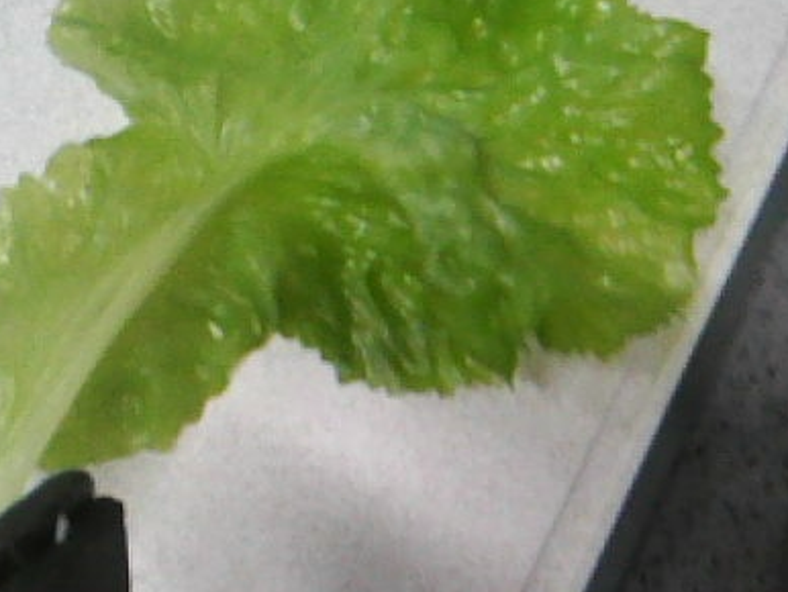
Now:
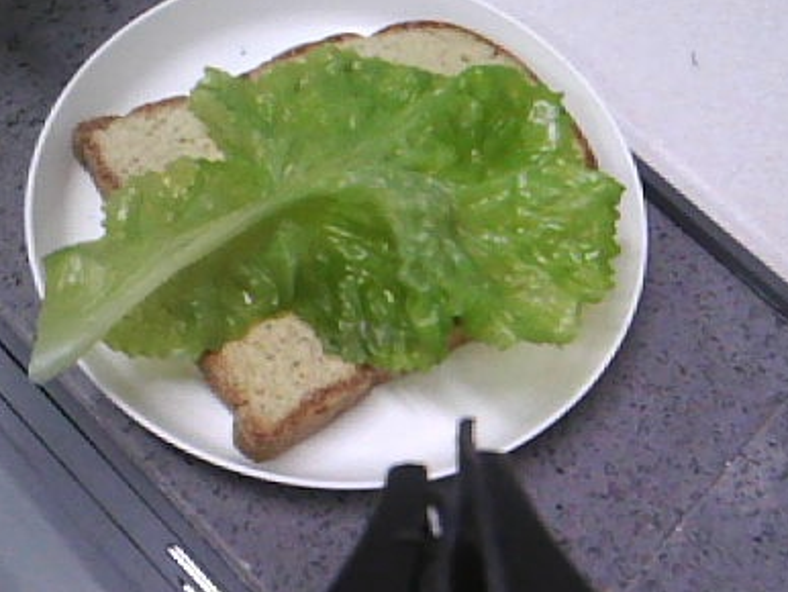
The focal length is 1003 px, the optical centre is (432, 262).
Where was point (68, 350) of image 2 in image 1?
moved
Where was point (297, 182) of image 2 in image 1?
moved
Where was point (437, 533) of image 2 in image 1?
on the gripper
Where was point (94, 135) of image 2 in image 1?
out of view
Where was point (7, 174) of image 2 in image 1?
out of view
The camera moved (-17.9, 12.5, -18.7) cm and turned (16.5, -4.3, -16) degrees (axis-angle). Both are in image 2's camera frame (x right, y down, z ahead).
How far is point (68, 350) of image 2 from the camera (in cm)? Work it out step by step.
Same point in image 1: it moved, so can't triangulate
Estimated depth ≈ 23.4 cm
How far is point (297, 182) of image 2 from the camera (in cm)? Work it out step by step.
Same point in image 1: it moved, so can't triangulate
Estimated depth ≈ 27.7 cm
